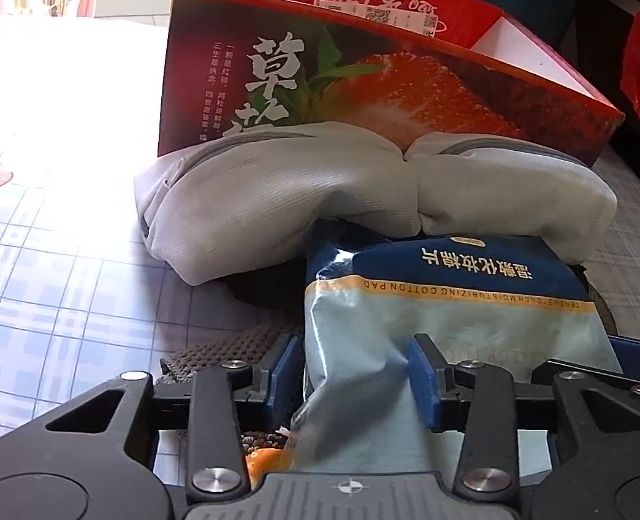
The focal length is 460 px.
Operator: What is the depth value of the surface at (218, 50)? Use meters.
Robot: 0.220 m
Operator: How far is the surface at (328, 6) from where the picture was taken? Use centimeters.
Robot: 40.3 cm
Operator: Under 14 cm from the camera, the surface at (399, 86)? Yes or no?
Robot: No
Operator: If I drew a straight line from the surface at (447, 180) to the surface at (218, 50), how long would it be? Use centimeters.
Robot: 13.9 cm
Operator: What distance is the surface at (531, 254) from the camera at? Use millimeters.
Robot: 213 mm
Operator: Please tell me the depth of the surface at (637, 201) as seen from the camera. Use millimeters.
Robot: 479 mm
